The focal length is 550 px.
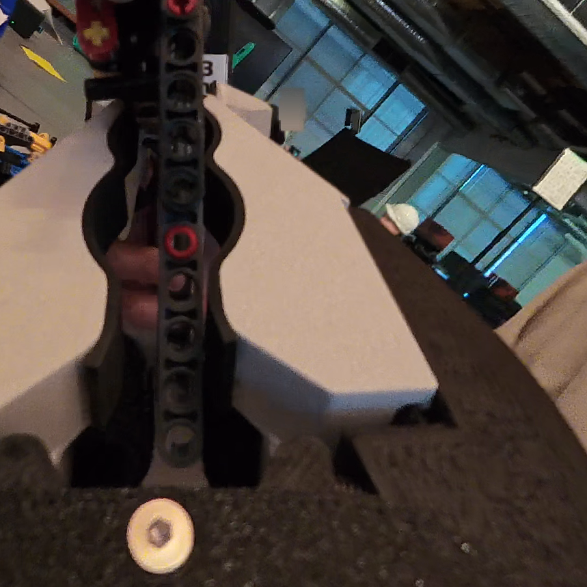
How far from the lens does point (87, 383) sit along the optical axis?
0.231 feet

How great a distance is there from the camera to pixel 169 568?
5.5cm

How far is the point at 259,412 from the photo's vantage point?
0.08 meters

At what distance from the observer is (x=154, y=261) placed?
22.2 cm

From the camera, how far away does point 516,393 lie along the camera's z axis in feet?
0.26

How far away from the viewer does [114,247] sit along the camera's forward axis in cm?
22.2

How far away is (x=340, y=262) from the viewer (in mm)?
89

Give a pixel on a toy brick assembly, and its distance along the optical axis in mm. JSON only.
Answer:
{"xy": [180, 207], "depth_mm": 102}

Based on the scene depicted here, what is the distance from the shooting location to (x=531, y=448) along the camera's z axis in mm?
74
